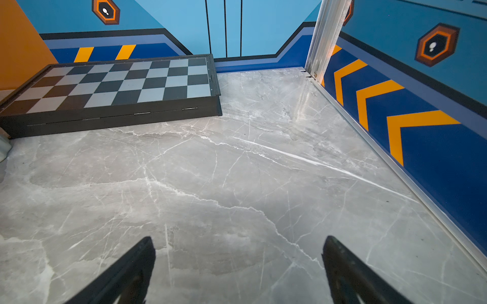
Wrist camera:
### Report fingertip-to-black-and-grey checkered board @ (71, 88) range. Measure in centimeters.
35.3 centimetres.

